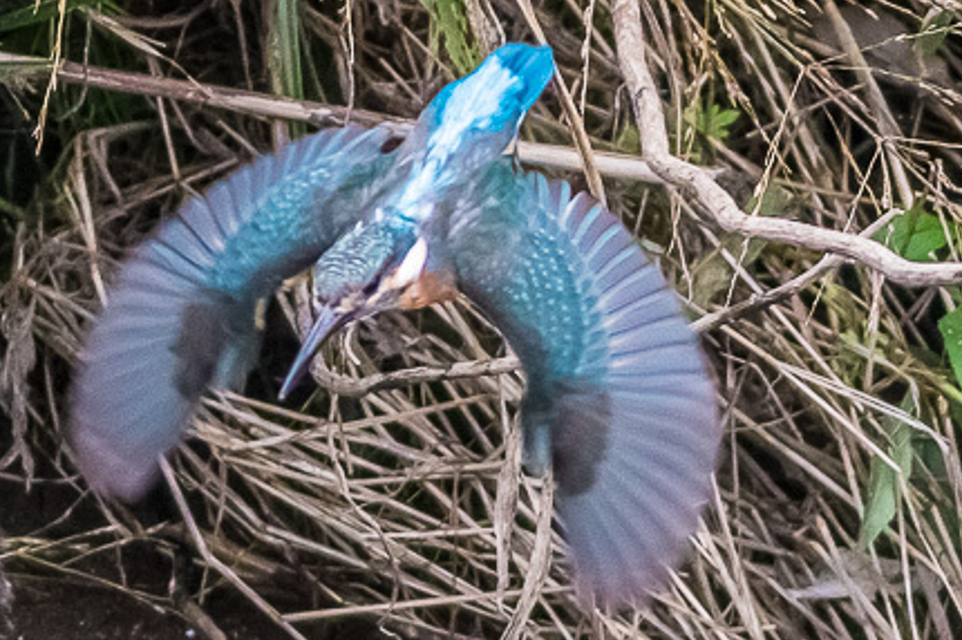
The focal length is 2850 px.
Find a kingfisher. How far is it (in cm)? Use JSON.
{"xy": [423, 258], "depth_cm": 63.9}
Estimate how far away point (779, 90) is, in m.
0.874
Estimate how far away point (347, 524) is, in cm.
86.3
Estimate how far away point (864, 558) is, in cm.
87.4
